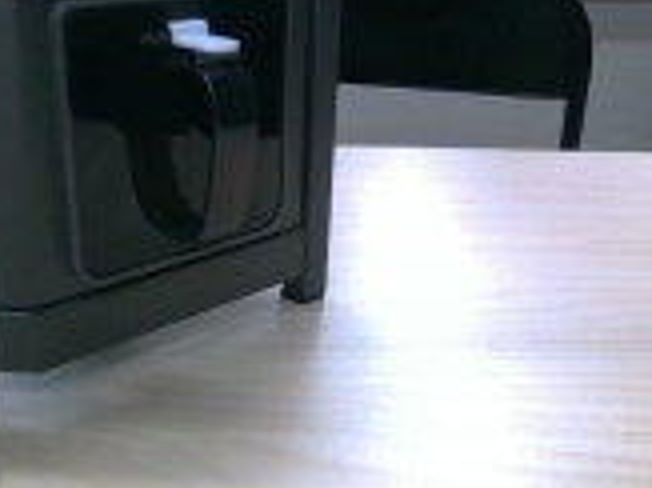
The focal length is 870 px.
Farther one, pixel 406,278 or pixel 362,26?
pixel 362,26
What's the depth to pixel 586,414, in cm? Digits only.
22.6
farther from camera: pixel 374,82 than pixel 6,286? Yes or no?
yes
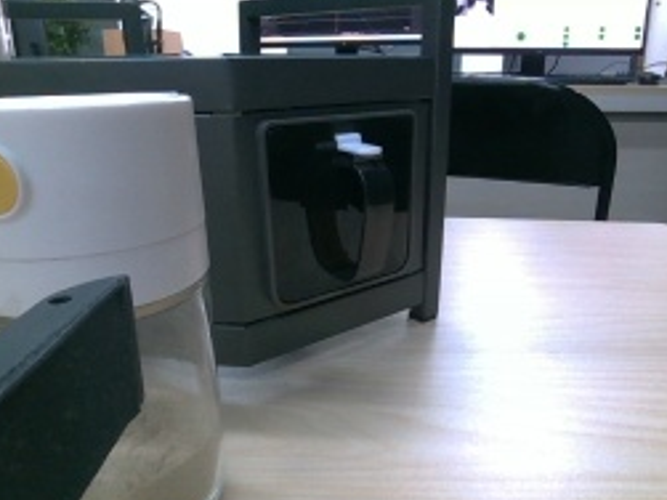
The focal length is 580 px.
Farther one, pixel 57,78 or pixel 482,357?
pixel 482,357
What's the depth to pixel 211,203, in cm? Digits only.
20.2
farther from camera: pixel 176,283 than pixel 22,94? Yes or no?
no
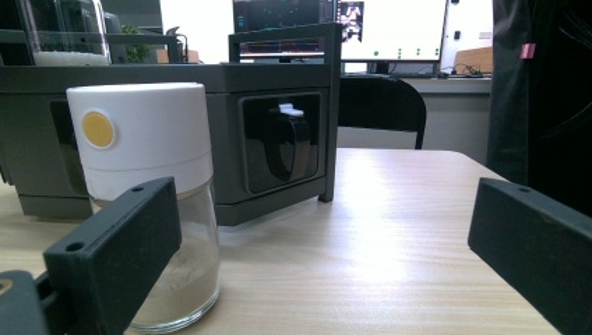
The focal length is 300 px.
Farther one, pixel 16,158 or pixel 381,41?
pixel 381,41
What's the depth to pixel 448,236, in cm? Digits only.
22.1
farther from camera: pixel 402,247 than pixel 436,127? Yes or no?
no
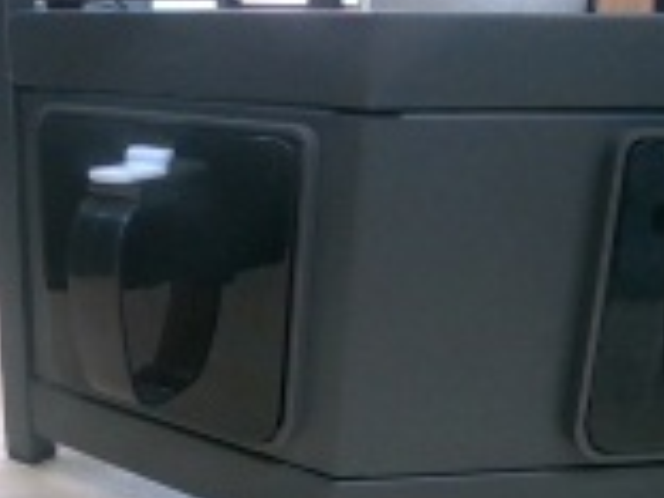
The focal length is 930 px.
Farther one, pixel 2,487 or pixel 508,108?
pixel 2,487
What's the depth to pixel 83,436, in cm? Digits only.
21.4
